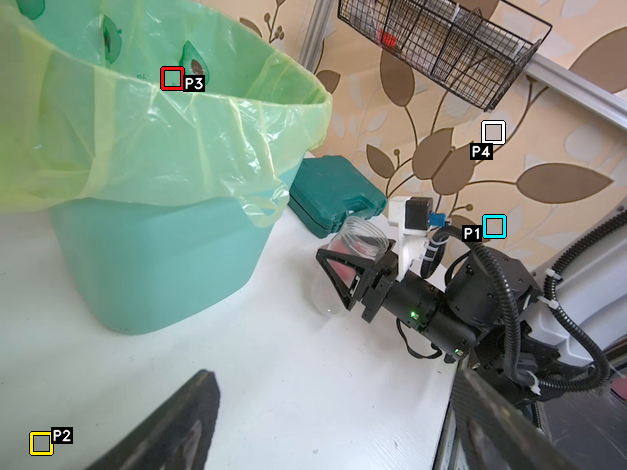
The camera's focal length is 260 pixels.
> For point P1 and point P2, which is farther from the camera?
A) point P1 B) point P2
A
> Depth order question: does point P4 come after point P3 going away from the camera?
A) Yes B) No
A
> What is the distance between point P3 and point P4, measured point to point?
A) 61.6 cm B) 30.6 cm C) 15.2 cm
A
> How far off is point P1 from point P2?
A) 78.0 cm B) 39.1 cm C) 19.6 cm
A
